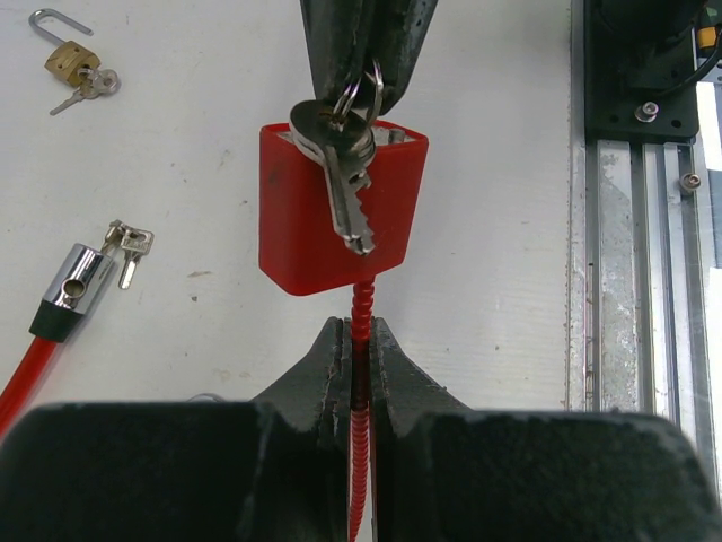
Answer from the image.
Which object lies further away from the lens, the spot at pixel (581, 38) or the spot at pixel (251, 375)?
The spot at pixel (581, 38)

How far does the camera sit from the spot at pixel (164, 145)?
31.8cm

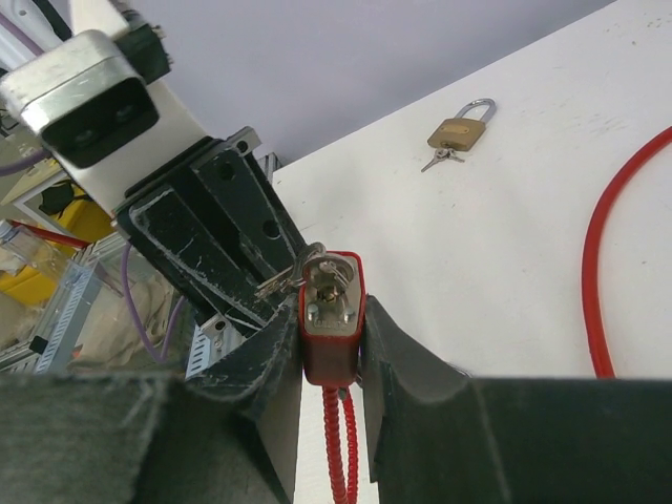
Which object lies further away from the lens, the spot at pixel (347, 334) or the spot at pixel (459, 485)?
The spot at pixel (347, 334)

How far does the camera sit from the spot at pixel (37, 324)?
84.7cm

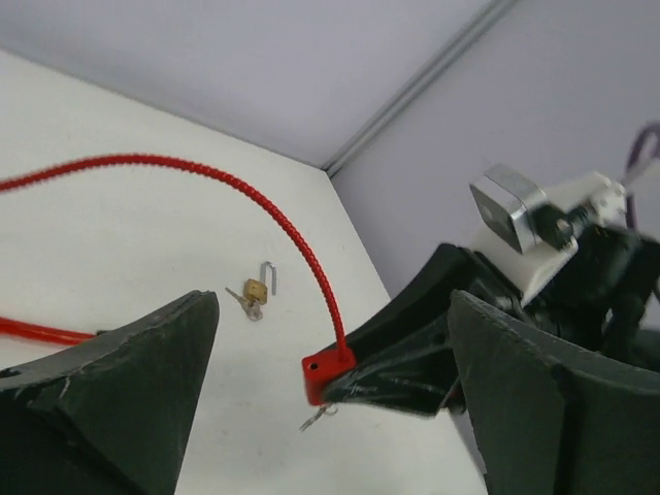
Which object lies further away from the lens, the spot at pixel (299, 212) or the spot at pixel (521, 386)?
The spot at pixel (299, 212)

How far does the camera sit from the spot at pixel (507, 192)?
22.5cm

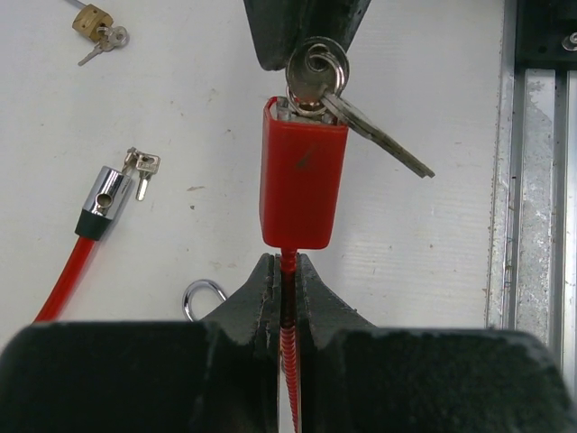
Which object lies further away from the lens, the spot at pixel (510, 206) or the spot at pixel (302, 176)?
The spot at pixel (510, 206)

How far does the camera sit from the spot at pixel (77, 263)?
28.9cm

